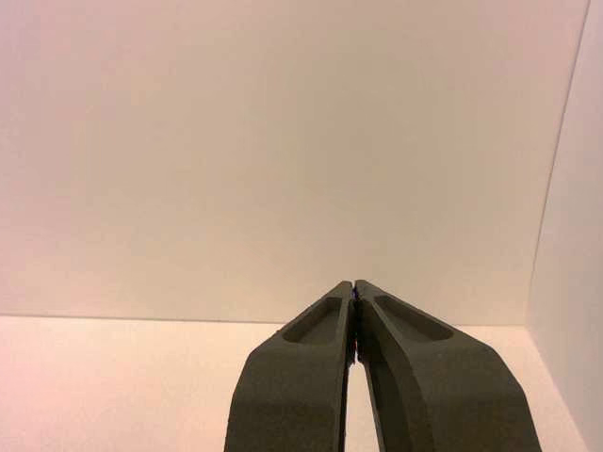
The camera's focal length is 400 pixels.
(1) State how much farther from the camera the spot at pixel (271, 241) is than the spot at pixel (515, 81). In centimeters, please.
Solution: around 12.7 cm
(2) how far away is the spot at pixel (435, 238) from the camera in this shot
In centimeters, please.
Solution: around 56.9 cm
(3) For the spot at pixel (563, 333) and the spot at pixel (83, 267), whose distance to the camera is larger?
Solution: the spot at pixel (83, 267)
